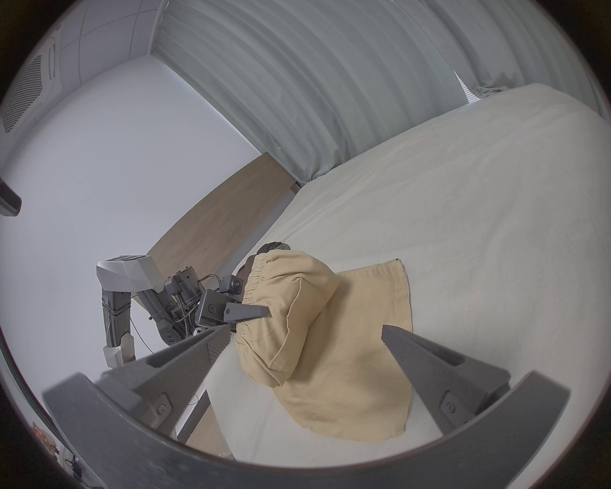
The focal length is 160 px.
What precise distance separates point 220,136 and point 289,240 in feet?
3.952

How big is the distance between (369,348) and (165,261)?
1085 millimetres

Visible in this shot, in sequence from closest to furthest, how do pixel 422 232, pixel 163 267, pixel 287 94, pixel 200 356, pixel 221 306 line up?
1. pixel 200 356
2. pixel 221 306
3. pixel 422 232
4. pixel 163 267
5. pixel 287 94

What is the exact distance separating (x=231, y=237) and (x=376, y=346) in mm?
1069

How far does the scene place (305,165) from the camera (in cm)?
133.6

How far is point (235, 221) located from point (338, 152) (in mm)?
901

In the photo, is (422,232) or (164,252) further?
(164,252)

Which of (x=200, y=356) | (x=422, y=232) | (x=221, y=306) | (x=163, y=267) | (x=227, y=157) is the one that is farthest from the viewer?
(x=227, y=157)

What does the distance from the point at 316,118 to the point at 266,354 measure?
1.300 meters

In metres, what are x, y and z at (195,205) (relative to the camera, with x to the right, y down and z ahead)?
(-0.722, -0.263, 0.956)

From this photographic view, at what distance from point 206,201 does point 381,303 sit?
3.830ft

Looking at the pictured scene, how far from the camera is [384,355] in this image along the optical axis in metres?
0.177

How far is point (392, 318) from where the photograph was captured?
20.5cm

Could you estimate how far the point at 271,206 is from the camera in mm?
1292

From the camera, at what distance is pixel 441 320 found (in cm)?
15.4

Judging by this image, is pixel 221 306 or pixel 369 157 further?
pixel 369 157

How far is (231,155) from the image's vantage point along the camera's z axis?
1.204 metres

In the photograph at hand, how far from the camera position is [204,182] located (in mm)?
1042

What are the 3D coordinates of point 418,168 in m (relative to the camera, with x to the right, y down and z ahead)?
(0.348, -0.236, 0.416)

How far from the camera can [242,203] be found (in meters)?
1.157

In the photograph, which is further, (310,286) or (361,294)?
(361,294)

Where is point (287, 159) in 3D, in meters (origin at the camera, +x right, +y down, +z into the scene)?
(-0.154, -0.762, 1.369)

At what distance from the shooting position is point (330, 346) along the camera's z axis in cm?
24.0
